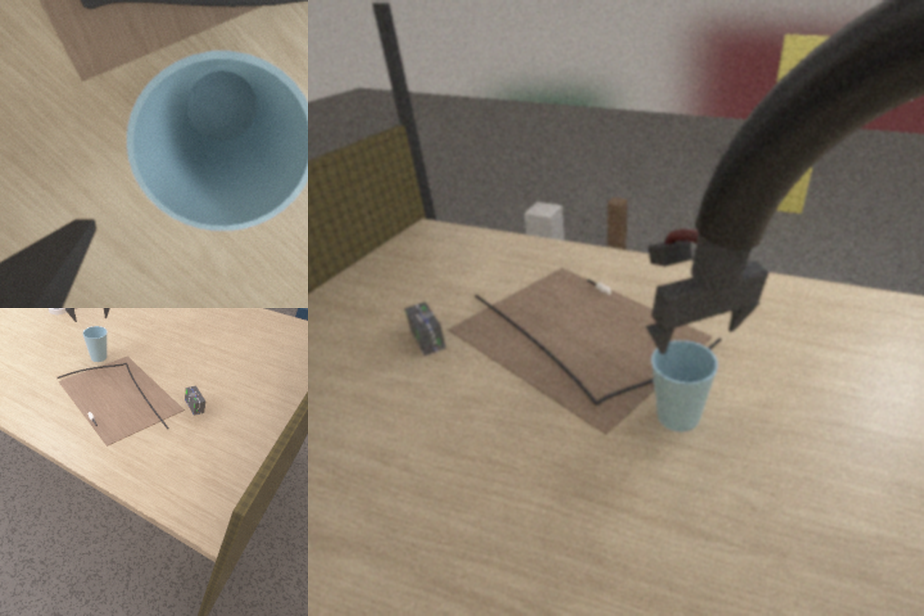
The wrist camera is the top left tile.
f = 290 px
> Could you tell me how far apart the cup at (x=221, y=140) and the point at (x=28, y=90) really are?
15.4 cm
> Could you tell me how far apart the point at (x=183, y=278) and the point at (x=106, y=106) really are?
17.8 cm
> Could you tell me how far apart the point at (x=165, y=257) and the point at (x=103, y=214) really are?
7.1 cm
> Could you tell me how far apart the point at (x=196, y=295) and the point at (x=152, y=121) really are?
21.5 cm
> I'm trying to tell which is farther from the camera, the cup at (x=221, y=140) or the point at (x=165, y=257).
The point at (x=165, y=257)
